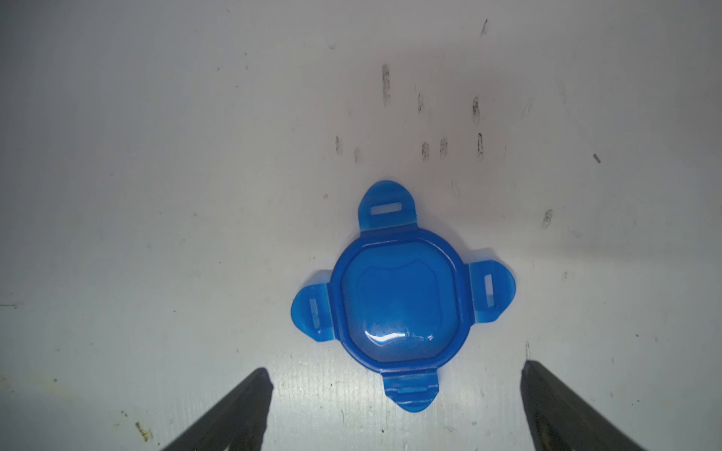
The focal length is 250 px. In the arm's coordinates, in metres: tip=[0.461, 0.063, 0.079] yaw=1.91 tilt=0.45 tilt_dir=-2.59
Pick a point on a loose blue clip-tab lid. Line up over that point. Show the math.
Loose blue clip-tab lid: at (398, 301)
Going straight down, the gripper lands at: (391, 327)
Offset right in the picture ≈ 0.004 m
Offset up in the picture ≈ 0.015 m
Picture right, in the arm's axes = (cos(yaw), sin(yaw)) = (cos(1.91), sin(1.91)) = (-0.333, 0.943)
Picture up, in the arm's axes = (-sin(yaw), cos(yaw)) = (-0.943, -0.333)
Move = offset right · picture right + offset up · picture up = 0.004 · (-0.333, 0.943) + 0.015 · (-0.943, -0.333) = (-0.015, -0.001) m
Goal = tip + move = (0.461, 0.063) + (-0.015, -0.001) = (0.446, 0.062) m
Length of the move = √((-0.015)² + (-0.001)²) = 0.015 m
Lined up to begin with (within 0.02 m)? 0.015 < 0.02, so yes
